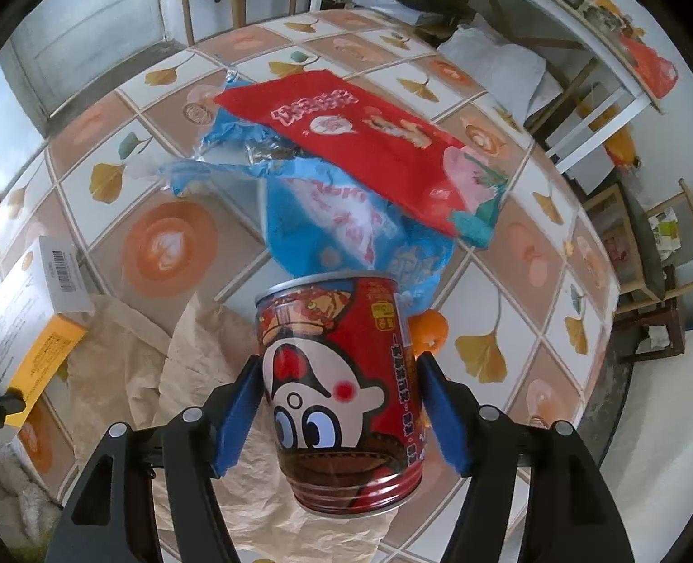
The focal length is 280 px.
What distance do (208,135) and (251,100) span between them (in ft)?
0.132

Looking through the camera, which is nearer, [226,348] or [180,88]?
[226,348]

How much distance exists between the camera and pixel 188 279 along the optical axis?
0.463 feet

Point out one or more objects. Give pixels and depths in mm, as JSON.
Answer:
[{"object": "red snack bag", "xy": [356, 132], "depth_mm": 168}, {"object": "orange peel", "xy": [430, 331], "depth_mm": 132}, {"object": "red cartoon can", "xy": [338, 354], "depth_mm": 83}, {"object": "blue wrapper", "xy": [324, 223], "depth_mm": 138}]

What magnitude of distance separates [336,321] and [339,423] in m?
0.032

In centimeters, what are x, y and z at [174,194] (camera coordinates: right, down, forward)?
(-11.4, -5.9, 15.3)

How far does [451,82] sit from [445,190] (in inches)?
9.52

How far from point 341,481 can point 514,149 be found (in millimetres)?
344

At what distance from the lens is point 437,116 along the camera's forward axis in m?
0.234

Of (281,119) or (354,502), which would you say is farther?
(281,119)

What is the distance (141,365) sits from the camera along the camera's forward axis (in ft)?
0.394

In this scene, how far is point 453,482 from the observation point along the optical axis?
138 millimetres

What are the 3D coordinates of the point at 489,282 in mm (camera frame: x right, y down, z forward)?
(106, 0, 186)

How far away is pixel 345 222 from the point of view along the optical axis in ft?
0.458

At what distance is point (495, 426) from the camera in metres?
0.066

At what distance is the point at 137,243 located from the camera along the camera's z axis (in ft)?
0.455

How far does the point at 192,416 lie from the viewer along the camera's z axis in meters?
0.069

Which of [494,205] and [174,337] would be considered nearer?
[174,337]
